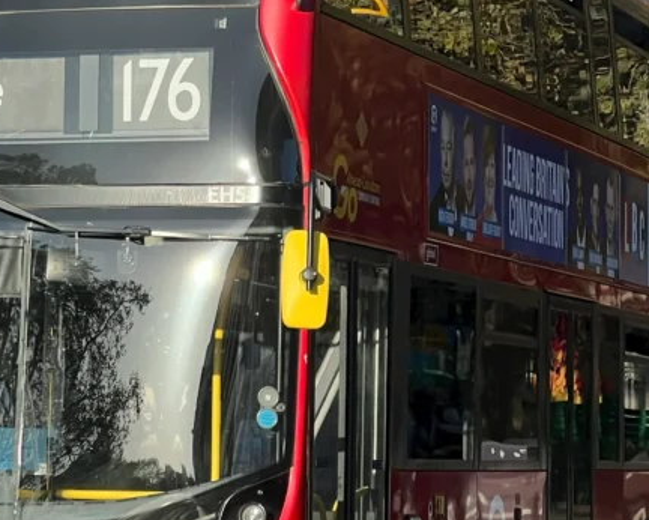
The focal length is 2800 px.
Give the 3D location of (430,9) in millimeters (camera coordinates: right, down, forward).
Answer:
(510, -1206, 13551)

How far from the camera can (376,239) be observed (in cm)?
1248

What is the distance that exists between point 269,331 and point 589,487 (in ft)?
18.1

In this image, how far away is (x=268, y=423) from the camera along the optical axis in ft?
37.3

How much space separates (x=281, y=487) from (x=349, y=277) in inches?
46.8

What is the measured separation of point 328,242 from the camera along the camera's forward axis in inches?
451

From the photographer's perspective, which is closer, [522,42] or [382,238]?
[382,238]

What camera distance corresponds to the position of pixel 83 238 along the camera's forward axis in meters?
11.4

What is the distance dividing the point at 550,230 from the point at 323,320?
15.0 feet

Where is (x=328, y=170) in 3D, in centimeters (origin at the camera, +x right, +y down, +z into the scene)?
(2, -37, 1176)

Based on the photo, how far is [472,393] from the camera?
555 inches

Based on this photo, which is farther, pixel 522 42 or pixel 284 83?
pixel 522 42

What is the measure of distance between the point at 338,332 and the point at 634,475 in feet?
20.3

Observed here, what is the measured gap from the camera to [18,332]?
1136cm

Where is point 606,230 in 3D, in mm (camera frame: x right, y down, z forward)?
(1677, -176, 16837)

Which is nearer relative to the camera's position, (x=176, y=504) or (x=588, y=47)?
(x=176, y=504)

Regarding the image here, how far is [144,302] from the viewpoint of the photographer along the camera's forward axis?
11.4 meters

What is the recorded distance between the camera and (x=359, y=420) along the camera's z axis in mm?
12223

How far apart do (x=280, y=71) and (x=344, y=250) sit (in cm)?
97

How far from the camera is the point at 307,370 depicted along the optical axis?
1149 cm

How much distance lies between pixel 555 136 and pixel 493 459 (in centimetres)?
212
